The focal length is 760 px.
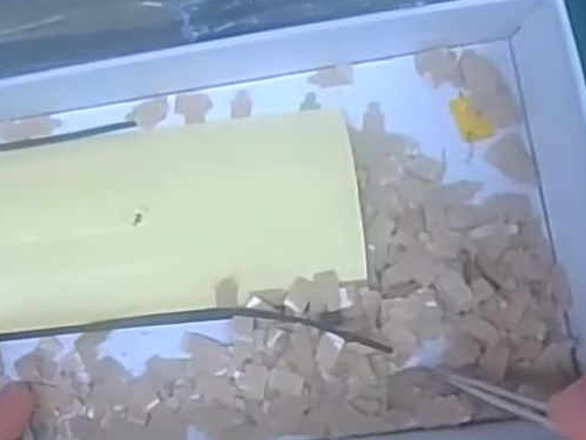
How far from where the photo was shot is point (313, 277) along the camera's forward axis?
0.624 feet

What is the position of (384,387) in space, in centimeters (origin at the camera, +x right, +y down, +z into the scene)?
(2.1, 4.0, 19.1)

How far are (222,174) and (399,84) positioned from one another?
0.165 feet

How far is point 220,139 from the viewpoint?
0.642 feet

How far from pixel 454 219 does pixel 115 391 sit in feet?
0.306

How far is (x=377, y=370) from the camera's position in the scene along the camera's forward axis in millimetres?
191

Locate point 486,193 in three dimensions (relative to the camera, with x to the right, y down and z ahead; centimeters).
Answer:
(4.6, -0.7, 20.1)

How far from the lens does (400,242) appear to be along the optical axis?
194 millimetres

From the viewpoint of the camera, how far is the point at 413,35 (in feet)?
0.641

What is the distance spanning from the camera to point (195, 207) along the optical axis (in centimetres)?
18.9

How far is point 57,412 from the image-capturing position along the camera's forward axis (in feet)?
0.605

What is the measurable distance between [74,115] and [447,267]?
0.101 m

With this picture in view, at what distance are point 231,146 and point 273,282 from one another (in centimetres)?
3.6

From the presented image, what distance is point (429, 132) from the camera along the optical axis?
0.202m

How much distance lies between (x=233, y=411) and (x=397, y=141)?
0.259 ft

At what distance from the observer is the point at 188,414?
0.188 meters

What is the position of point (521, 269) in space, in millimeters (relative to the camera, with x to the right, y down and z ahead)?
(53, 12, 198)
